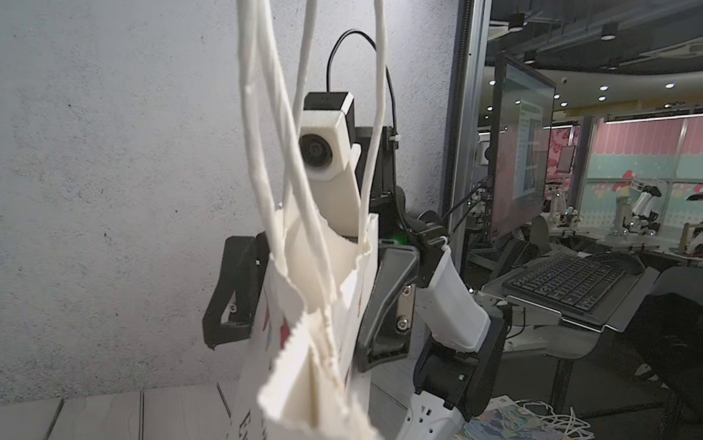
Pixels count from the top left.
Quick one: depth of pixel (122, 2)?
about 56.8 cm
Nearer to camera: pixel (491, 422), or pixel (213, 95)?
pixel (213, 95)
Can you tell how far pixel (84, 183) is from the camera?
about 57.2 cm
